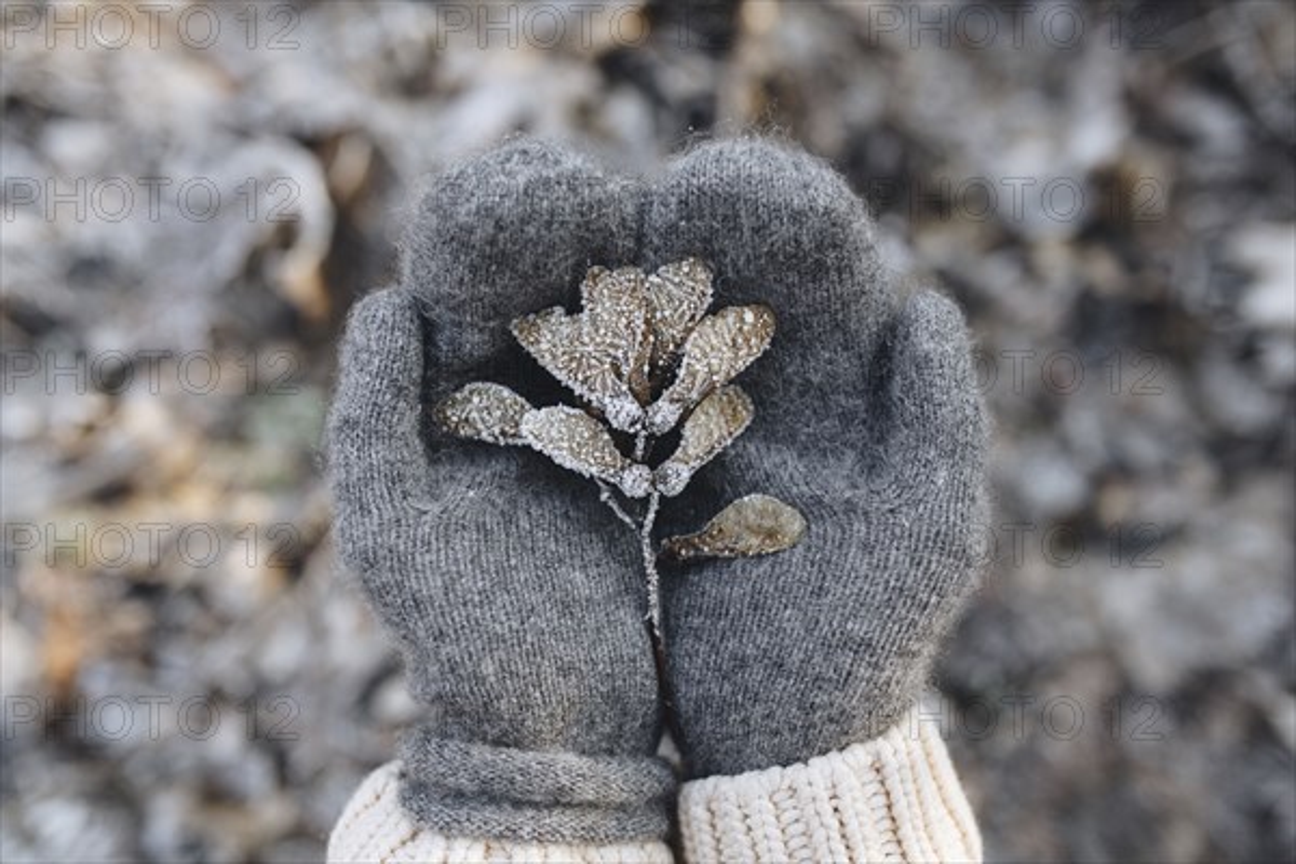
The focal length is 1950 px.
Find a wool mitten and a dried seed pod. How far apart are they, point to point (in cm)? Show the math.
Wool mitten: at (497, 525), depth ~ 63.2 cm
Dried seed pod: at (597, 344), depth ~ 62.1 cm
Gap in the image plane ~ 6.7 cm
Depth gap = 63.2 - 62.1 = 1.1 cm
Straight-line distance = sqrt(gap in the image plane**2 + depth gap**2) = sqrt(6.7**2 + 1.1**2) = 6.8 cm
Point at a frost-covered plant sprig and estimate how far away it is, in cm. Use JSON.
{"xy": [642, 398], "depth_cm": 63.2}
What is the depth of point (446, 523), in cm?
62.3
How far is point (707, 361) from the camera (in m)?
0.626
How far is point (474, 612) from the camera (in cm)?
61.8
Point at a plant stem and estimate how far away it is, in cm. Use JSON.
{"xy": [651, 564], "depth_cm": 64.5}
